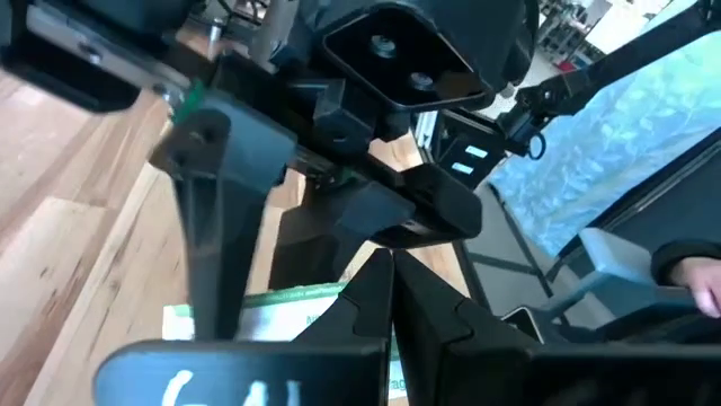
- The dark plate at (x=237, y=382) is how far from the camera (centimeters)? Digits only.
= 3.5
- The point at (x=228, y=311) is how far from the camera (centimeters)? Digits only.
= 10.7
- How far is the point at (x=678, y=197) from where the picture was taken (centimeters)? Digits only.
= 169.1
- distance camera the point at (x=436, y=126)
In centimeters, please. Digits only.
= 58.0
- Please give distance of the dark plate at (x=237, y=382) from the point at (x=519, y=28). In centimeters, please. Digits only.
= 12.8
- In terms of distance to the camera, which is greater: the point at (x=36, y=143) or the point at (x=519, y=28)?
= point at (x=36, y=143)
